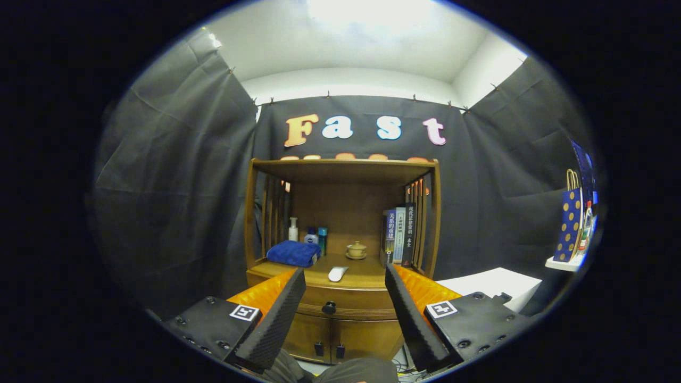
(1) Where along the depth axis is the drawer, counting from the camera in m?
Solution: 0.413 meters
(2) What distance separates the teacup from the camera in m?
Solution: 0.700 meters
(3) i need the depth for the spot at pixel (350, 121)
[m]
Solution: 1.158 meters
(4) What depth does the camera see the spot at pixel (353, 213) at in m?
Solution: 0.824 meters
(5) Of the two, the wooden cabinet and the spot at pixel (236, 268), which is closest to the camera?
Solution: the wooden cabinet
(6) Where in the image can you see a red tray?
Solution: not in the image
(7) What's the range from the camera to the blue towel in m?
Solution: 0.588 meters
